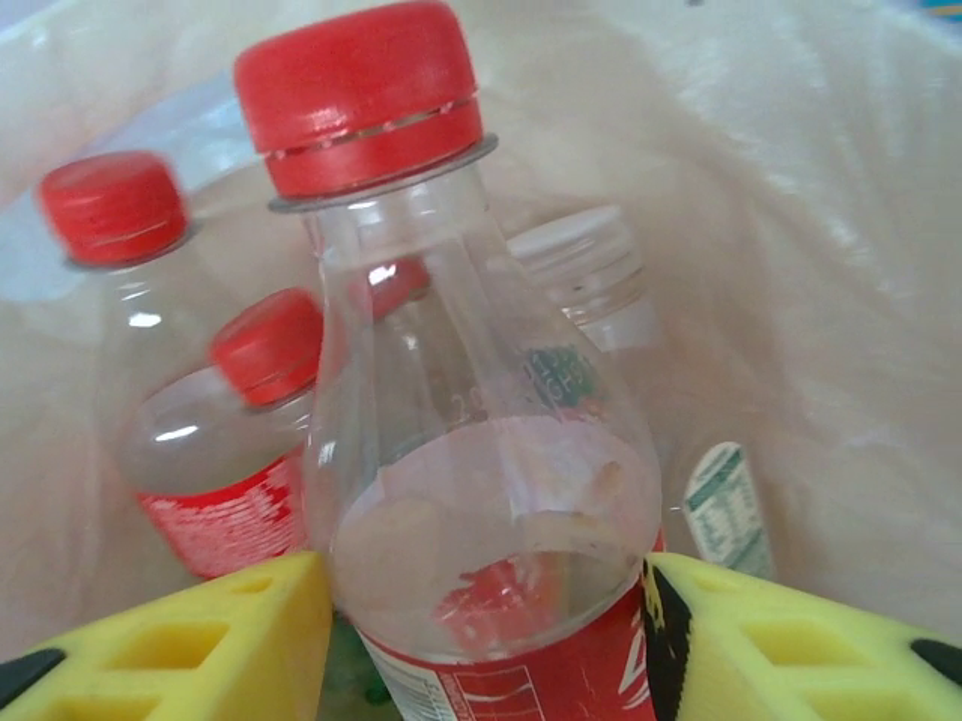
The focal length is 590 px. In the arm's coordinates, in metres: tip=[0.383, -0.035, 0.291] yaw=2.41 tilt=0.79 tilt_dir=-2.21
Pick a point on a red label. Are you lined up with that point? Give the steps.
Red label: at (579, 672)
Where the gripper would land if it went straight down: (483, 585)
Error right in the image ~ 0.014 m
Error up in the image ~ -0.011 m
Image right, in the arm's axes = (cos(yaw), sin(yaw)) = (cos(2.41), sin(2.41)) = (-0.744, 0.668)
Image up, in the arm's axes = (-sin(yaw), cos(yaw)) = (-0.668, -0.744)
Move = error right * image right + error up * image up = 0.014 * (-0.744, 0.668) + (-0.011) * (-0.668, -0.744) = (-0.003, 0.018) m
Target = tip + move = (0.383, -0.035) + (-0.003, 0.018) = (0.380, -0.017) m
Distance to move = sqrt((-0.003)**2 + 0.018**2) = 0.018 m
Lined up (within 0.02 m)? 0.018 < 0.02, so yes
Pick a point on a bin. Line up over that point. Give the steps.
Bin: at (812, 226)
Where the gripper would land if it went straight down: (483, 585)
Error right in the image ~ 0.067 m
Error up in the image ~ 0.067 m
Image right, in the arm's axes = (cos(yaw), sin(yaw)) = (cos(2.41), sin(2.41)) = (-0.744, 0.668)
Image up, in the arm's axes = (-sin(yaw), cos(yaw)) = (-0.668, -0.744)
Move = error right * image right + error up * image up = 0.067 * (-0.744, 0.668) + 0.067 * (-0.668, -0.744) = (-0.095, -0.005) m
Target = tip + move = (0.383, -0.035) + (-0.095, -0.005) = (0.288, -0.040) m
Distance to move = sqrt((-0.095)**2 + (-0.005)**2) = 0.095 m
Already lined up (within 0.02 m)? 0.095 >= 0.02, so no
